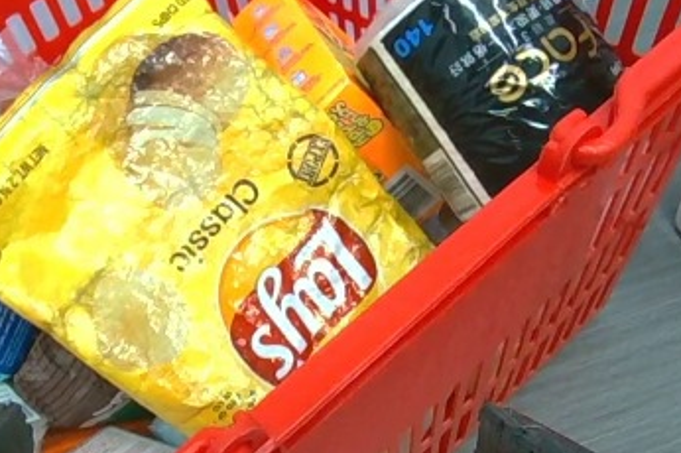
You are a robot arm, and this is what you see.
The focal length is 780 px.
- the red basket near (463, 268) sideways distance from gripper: 6.3 centimetres right
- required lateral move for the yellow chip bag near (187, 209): left
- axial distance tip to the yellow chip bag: 18.9 centimetres
